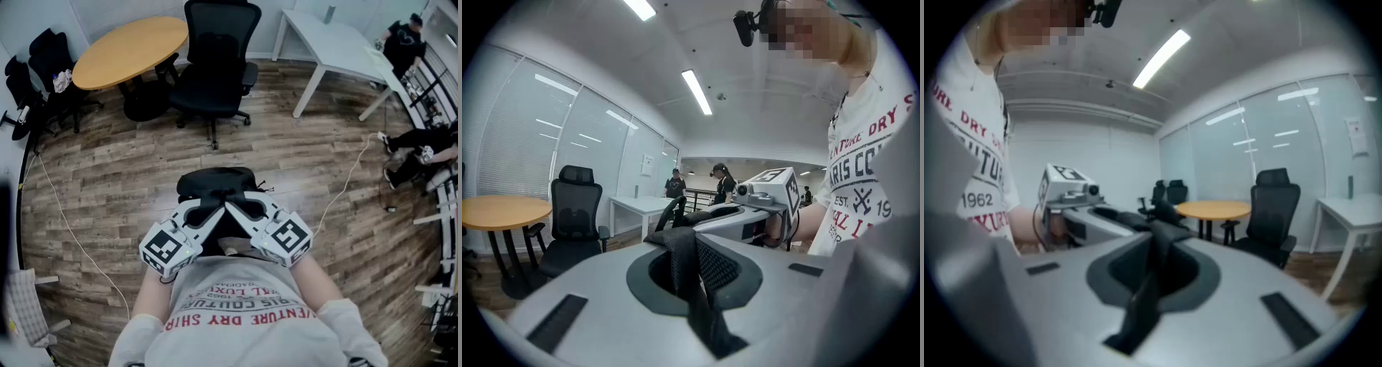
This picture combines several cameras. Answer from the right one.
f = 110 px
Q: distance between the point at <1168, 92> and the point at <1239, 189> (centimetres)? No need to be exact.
299
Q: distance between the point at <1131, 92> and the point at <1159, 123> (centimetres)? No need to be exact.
112
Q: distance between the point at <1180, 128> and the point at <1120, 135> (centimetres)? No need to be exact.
152
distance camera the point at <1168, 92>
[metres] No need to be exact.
2.53
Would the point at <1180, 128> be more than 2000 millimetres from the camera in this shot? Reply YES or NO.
YES
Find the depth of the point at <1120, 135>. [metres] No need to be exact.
2.64
